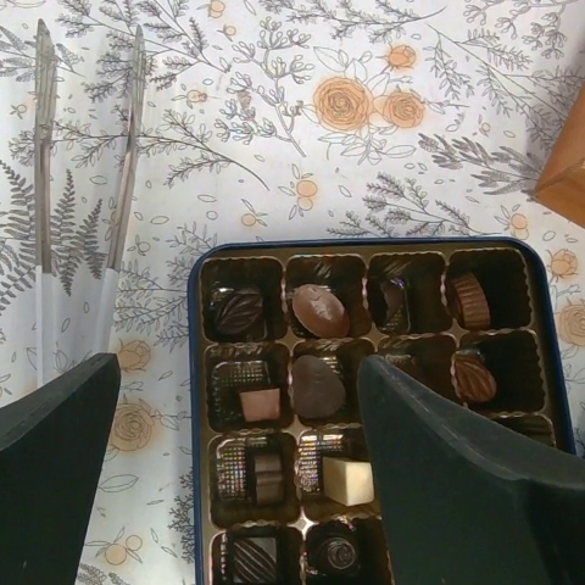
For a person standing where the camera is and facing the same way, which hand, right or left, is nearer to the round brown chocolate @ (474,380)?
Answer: Right.
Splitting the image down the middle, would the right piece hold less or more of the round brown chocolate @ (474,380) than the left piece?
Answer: More.
